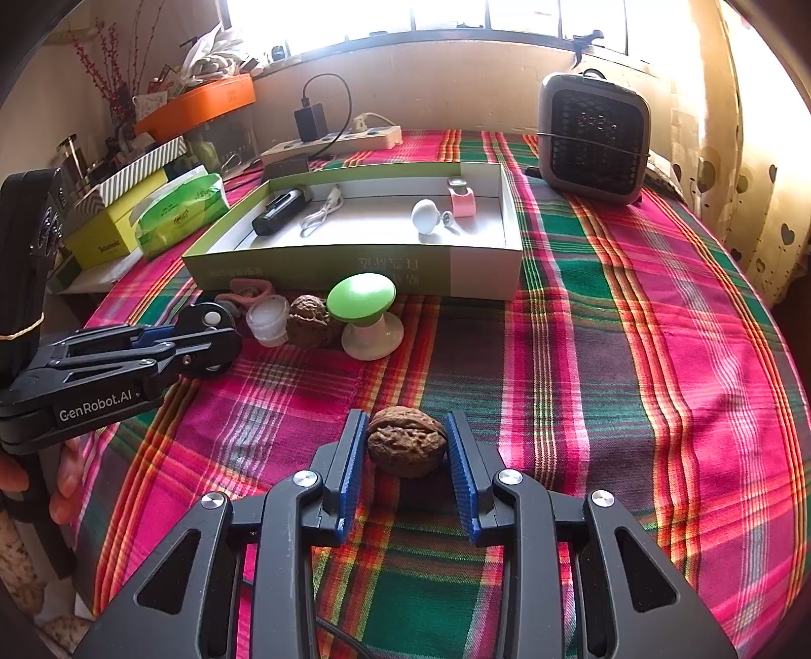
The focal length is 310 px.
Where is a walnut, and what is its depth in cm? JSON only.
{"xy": [406, 442], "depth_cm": 10.4}
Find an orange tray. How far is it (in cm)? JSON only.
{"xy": [181, 119], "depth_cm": 36.1}
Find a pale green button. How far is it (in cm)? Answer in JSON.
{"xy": [359, 300], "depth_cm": 14.2}
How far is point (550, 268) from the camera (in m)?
0.187
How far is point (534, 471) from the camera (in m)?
0.107
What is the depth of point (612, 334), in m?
0.149
